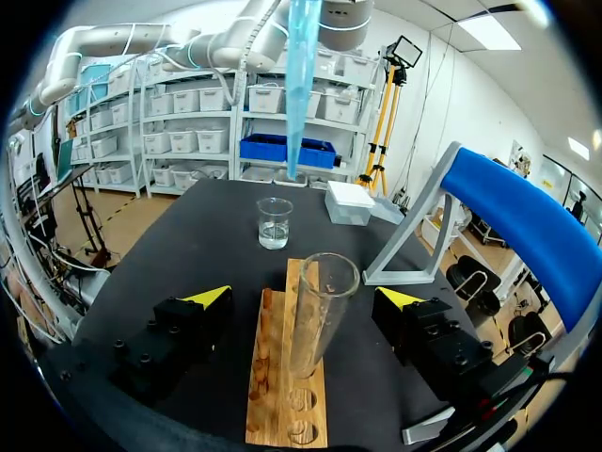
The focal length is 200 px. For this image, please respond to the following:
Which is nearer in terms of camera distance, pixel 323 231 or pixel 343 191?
pixel 323 231

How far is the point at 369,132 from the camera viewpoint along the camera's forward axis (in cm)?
155.6

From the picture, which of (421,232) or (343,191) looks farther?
(421,232)

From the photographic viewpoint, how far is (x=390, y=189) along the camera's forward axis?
246.3 cm

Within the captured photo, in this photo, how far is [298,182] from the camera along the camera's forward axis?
202.2 centimetres

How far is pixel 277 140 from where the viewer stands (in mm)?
2017

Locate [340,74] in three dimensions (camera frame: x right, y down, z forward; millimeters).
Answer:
(309, -1286, 1396)

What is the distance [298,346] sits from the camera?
0.301 feet

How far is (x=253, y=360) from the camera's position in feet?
0.633

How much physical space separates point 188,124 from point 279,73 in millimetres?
1266

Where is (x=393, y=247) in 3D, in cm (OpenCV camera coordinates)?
(14.0, 4.3, 28.9)

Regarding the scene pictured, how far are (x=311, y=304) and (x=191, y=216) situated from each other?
460 millimetres

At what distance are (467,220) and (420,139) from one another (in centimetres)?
136.5

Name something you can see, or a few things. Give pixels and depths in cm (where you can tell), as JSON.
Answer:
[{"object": "wooden rack", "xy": [283, 400]}, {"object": "test tube", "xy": [319, 315], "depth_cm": 6.7}]

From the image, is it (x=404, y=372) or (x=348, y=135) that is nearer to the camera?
(x=404, y=372)

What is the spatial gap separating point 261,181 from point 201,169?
0.681m

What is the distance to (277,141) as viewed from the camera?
2.011m

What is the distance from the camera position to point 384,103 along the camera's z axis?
1.308 m
